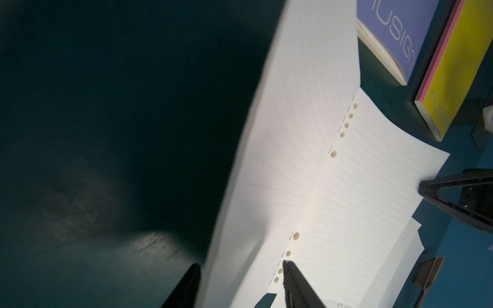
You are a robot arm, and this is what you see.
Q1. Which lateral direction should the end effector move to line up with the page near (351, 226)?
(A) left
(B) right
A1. B

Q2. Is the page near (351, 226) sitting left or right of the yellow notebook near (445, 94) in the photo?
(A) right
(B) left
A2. B

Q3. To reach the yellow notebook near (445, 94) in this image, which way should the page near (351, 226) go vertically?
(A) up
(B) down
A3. A

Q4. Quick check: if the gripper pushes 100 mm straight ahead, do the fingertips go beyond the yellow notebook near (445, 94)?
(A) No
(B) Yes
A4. A

